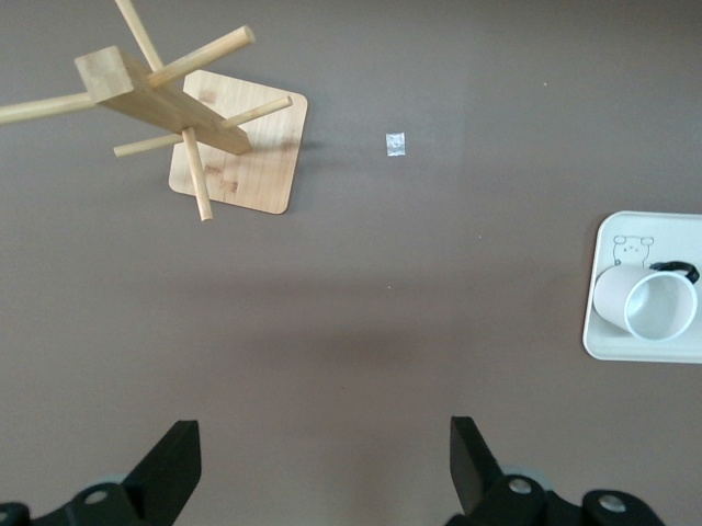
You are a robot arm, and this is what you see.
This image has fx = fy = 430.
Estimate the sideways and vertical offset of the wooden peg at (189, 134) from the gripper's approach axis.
Shift 12.8 centimetres left and 15.6 centimetres up.
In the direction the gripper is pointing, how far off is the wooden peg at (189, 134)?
20.2 centimetres from the fingertips.
